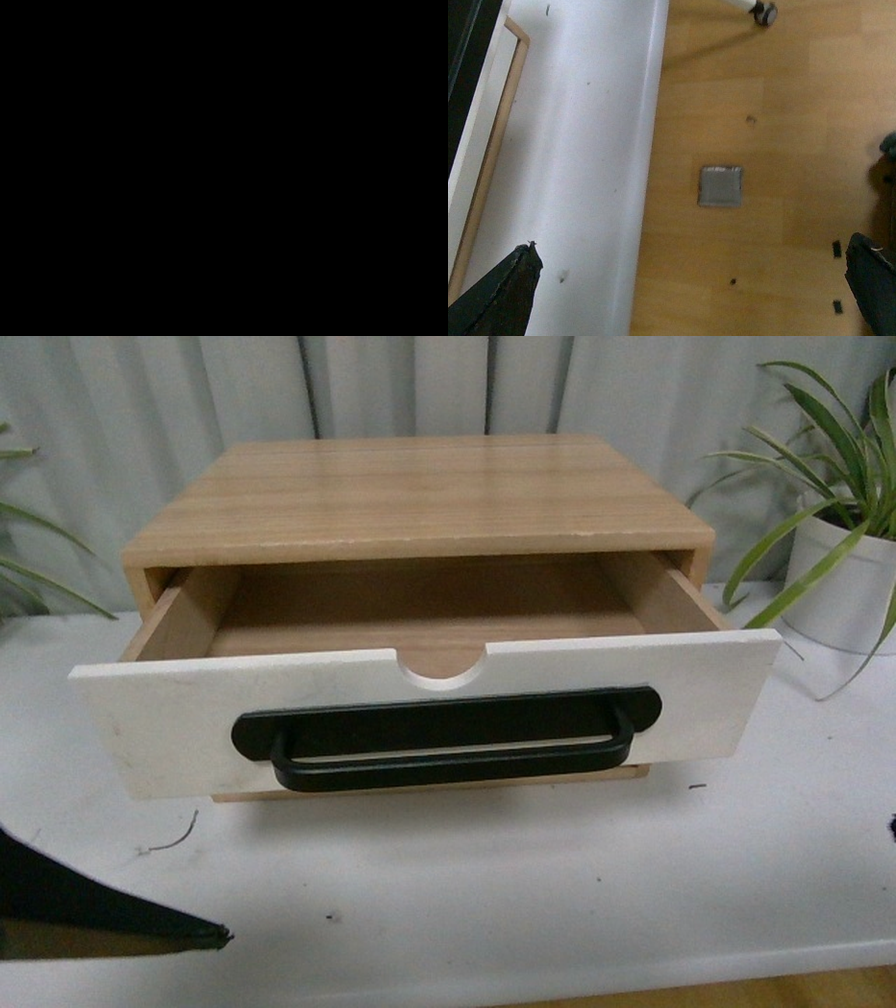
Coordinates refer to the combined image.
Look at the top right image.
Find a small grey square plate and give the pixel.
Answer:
(722,187)

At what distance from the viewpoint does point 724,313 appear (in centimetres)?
97.2

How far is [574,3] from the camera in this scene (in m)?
0.400

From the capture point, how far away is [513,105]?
1.250 ft

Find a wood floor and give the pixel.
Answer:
(790, 114)

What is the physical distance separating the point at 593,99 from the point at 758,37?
972 mm

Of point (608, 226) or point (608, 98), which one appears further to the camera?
point (608, 98)

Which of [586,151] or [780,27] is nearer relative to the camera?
[586,151]

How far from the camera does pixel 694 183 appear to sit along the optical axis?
109.8 cm

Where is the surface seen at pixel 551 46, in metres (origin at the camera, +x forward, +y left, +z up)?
(0.390, 0.126, 0.127)

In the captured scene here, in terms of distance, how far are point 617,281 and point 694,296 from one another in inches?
30.10

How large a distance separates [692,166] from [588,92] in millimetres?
776

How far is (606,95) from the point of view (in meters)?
0.346

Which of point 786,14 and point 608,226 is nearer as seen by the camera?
point 608,226

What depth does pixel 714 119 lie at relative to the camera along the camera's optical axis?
114.2 centimetres

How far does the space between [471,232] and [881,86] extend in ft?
3.461

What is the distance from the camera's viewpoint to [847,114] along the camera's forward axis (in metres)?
1.035

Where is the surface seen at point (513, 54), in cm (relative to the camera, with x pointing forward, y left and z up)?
(38.5, 16.5, 11.9)

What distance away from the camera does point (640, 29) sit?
358 mm
